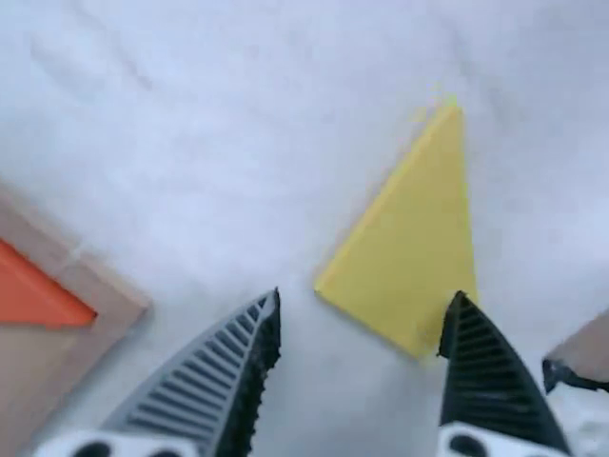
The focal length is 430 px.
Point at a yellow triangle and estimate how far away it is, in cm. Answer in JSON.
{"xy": [396, 273], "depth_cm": 12.8}
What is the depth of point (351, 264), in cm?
13.1
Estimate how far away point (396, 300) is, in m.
0.132
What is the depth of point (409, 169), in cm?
12.6
